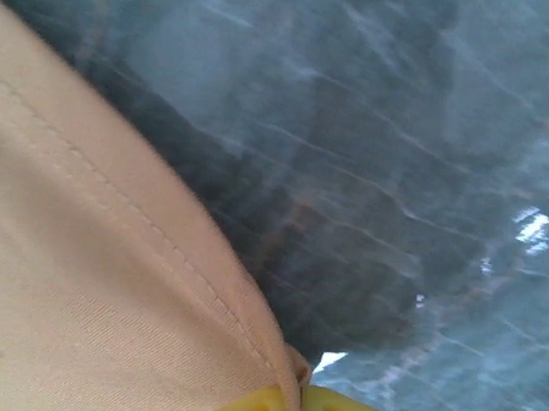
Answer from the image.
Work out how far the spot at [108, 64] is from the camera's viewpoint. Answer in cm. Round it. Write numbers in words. nine centimetres
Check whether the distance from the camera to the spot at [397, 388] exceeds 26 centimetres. nope
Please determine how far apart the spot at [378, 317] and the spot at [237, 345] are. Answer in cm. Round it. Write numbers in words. three centimetres
